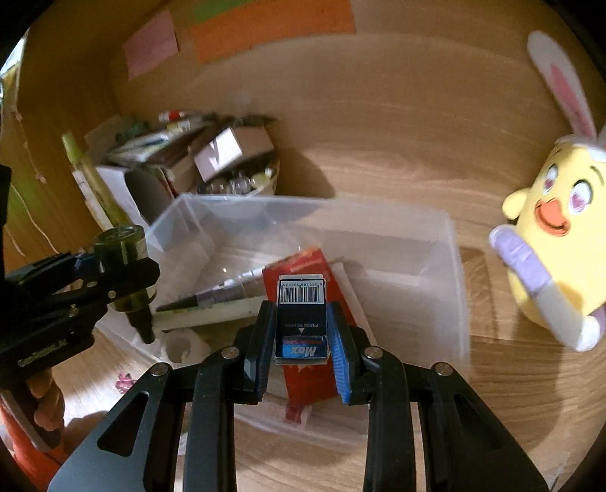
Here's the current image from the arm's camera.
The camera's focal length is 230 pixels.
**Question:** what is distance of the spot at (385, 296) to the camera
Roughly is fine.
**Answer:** 20 cm

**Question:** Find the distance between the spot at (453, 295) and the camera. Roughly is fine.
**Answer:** 12 cm

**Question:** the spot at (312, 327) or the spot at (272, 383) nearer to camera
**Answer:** The spot at (312, 327)

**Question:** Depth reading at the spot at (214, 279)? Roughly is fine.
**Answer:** 24 cm

